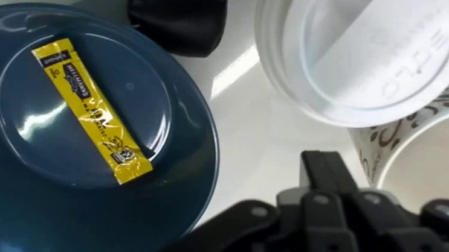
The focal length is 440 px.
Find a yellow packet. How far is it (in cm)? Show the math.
Pixel: (93, 111)
Edges: (49, 43), (137, 177)
Size in the image = sqrt((137 - 49)^2 + (177 - 43)^2) = 160 px
Actual size ≈ 10.6 cm
Distance from the camera = focal length * actual size / size in the image = 440 * 10.6 / 160 = 29.1 cm
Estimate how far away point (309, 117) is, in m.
0.32
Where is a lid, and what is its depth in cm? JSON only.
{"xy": [373, 26], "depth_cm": 16.7}
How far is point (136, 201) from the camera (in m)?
0.31
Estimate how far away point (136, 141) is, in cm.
31.0
